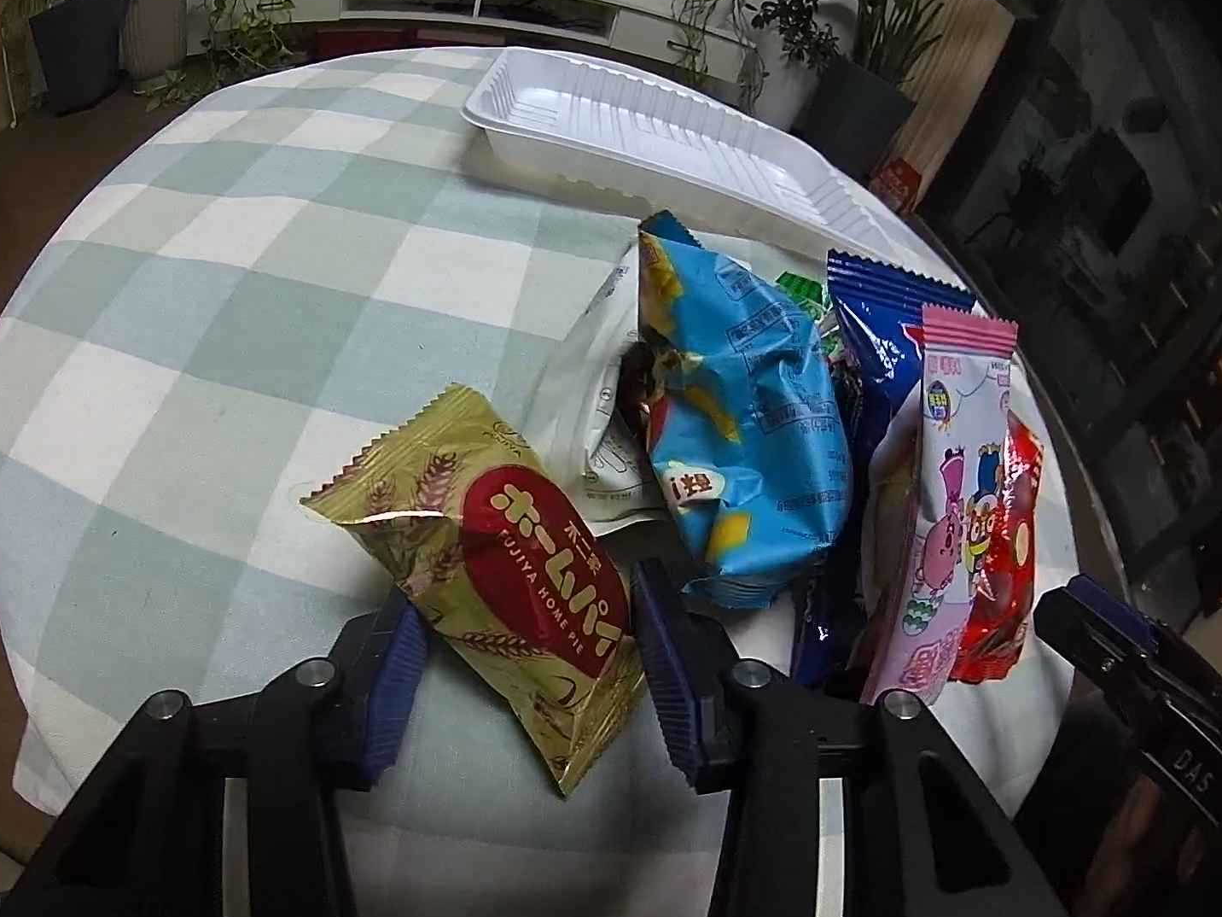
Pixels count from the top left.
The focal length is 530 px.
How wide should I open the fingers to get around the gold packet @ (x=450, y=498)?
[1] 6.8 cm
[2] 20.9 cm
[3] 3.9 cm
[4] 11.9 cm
[3]
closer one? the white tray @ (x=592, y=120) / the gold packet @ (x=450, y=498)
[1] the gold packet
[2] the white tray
[1]
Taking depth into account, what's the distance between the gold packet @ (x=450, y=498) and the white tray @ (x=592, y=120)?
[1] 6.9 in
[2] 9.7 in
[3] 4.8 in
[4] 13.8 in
[4]
